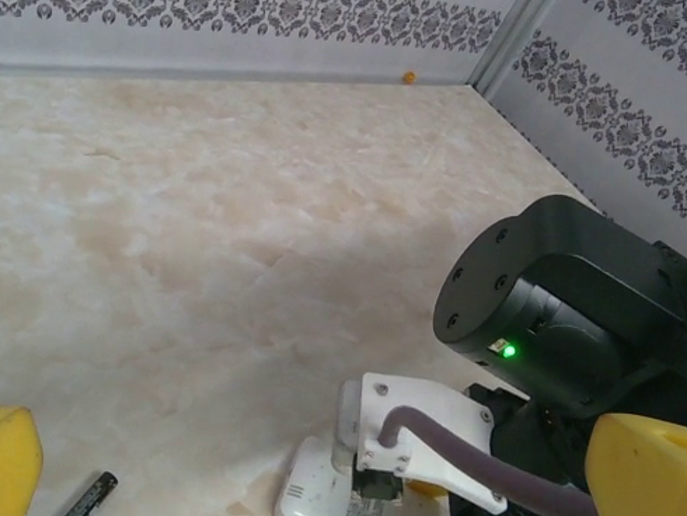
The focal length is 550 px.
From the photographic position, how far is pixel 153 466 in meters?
0.309

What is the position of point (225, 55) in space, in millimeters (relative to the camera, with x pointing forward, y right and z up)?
(634, -140, 239)

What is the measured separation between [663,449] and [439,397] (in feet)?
0.662

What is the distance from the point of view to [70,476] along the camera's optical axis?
0.947ft

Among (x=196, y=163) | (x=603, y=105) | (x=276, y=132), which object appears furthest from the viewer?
(x=603, y=105)

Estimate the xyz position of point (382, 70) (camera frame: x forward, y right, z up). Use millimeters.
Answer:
(800, 56, 273)

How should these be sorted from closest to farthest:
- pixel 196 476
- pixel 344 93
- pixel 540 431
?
pixel 540 431, pixel 196 476, pixel 344 93

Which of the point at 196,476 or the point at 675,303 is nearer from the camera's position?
the point at 675,303

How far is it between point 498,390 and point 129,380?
22.0cm

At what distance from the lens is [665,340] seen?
192mm

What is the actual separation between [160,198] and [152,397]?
0.180m

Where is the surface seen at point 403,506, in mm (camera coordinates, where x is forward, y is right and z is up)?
(349, 36, -154)

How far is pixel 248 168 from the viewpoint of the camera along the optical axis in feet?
1.707

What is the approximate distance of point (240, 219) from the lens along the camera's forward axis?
1.540 ft

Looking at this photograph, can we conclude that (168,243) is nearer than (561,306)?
No

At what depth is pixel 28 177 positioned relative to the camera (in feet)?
1.343

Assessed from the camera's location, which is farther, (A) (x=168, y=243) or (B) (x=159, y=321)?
(A) (x=168, y=243)

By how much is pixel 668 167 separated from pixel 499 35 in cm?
32.0

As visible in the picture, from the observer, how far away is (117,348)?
0.347 m

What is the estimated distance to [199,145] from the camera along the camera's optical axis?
20.25 inches

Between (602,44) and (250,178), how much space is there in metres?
0.571

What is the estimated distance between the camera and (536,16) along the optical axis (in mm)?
842

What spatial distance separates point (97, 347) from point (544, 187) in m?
0.590
